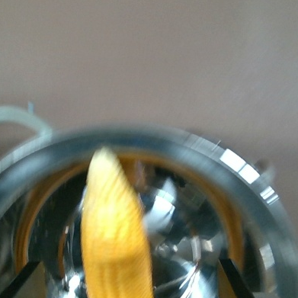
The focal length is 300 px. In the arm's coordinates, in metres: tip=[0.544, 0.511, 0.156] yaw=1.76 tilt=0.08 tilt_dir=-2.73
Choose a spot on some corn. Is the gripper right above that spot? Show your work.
Corn: at (116, 247)
Where the gripper would land: (136, 240)
Gap right in the image ≈ -0.014 m
Gap up in the image ≈ -0.002 m
Image right, in the arm's axes = (cos(yaw), sin(yaw)) = (cos(1.76), sin(1.76)) = (-0.188, 0.982)
Image up, in the arm's axes = (-sin(yaw), cos(yaw)) = (-0.982, -0.188)
Move = gap right × image right + gap up × image up = -0.014 × (-0.188, 0.982) + (-0.002) × (-0.982, -0.188) = (0.005, -0.013) m
Goal = tip + move = (0.544, 0.511) + (0.005, -0.013) = (0.549, 0.498) m
Distance to move = √(0.005² + (-0.013)²) = 0.014 m
Lined up (within 0.02 m)? 0.014 < 0.02, so yes
